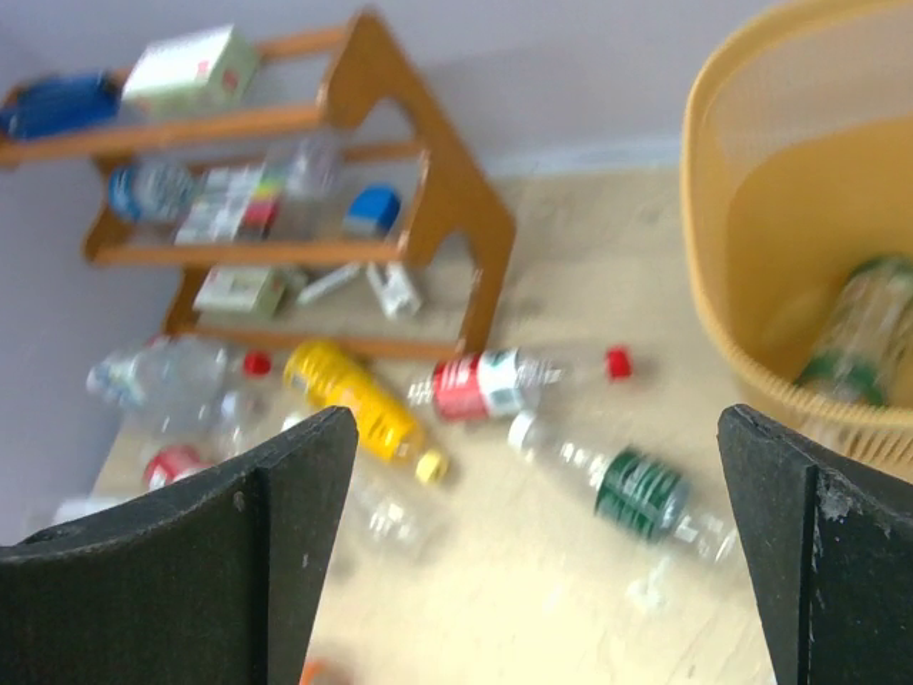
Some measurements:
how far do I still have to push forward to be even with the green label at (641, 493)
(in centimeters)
13.8 cm

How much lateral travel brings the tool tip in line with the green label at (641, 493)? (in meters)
right 0.081 m

